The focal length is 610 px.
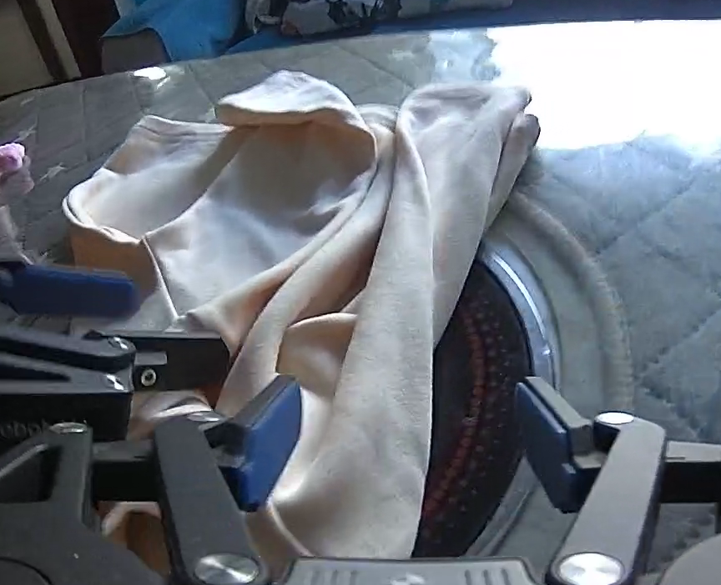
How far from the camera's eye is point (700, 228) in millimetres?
244

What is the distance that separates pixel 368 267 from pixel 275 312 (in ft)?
0.145

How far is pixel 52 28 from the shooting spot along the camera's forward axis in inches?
94.40

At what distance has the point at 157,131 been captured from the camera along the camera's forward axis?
390 millimetres

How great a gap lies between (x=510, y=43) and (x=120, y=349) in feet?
1.199

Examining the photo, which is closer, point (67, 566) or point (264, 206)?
point (67, 566)

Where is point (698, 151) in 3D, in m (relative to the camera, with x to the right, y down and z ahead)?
(0.176, -0.071, 0.283)

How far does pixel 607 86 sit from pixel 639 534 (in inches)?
13.75

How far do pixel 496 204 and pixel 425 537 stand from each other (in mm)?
160

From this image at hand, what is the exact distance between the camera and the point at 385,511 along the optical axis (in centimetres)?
15.6

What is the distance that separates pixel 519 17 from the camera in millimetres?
1302

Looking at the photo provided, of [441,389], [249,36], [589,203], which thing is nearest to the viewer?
[441,389]

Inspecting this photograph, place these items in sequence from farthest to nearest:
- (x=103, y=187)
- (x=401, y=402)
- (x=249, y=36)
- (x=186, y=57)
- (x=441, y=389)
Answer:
1. (x=249, y=36)
2. (x=186, y=57)
3. (x=103, y=187)
4. (x=441, y=389)
5. (x=401, y=402)

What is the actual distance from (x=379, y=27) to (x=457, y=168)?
128.8 cm

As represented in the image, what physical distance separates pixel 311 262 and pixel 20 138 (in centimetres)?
46.7

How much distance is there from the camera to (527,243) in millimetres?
267

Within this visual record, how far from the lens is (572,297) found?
23.8 cm

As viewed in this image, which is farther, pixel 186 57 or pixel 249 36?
pixel 249 36

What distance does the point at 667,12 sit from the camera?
118.4 centimetres

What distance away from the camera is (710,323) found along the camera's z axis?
0.209 meters

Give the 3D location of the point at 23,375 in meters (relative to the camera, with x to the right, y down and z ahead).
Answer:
(-0.092, 0.024, 0.151)

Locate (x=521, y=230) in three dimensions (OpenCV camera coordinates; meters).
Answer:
(0.073, -0.028, 0.274)

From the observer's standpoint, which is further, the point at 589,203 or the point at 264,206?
the point at 264,206
